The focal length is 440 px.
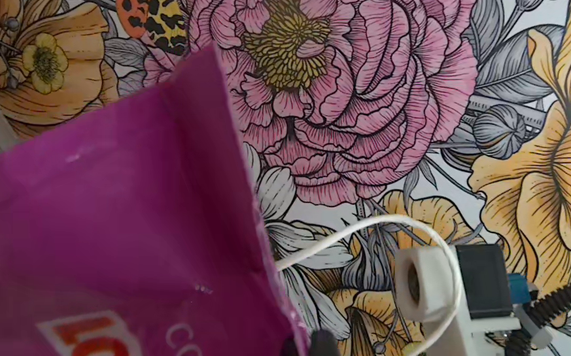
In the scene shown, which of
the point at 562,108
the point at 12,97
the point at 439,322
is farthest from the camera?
the point at 12,97

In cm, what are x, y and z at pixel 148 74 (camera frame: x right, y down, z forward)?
(-14.9, -11.0, 48.4)

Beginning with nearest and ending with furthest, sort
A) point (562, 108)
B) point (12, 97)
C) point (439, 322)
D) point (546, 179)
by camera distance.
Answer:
point (439, 322) → point (562, 108) → point (546, 179) → point (12, 97)

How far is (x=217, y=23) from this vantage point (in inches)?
17.56

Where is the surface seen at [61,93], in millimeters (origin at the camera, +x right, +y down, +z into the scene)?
(-256, -95, 516)

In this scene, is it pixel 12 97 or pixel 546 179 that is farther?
pixel 12 97

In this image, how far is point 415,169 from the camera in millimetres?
454

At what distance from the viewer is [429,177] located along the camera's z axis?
0.454 meters

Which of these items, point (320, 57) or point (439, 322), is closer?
point (439, 322)

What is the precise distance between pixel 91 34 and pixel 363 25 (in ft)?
0.976

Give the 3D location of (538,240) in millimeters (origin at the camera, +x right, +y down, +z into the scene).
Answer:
(262, 59, 451)

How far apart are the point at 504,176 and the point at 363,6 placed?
0.702 feet

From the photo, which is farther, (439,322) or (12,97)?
(12,97)

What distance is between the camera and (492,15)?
15.23 inches

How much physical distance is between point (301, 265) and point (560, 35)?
0.349 metres

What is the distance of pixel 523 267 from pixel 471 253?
304 millimetres

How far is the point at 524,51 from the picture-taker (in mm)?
392

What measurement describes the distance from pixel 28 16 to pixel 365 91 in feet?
1.255

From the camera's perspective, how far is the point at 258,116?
1.549ft

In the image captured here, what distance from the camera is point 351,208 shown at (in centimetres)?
48.5

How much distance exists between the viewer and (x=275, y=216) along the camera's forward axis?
0.509m

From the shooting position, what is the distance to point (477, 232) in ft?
1.517

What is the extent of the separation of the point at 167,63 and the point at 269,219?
19.8 centimetres
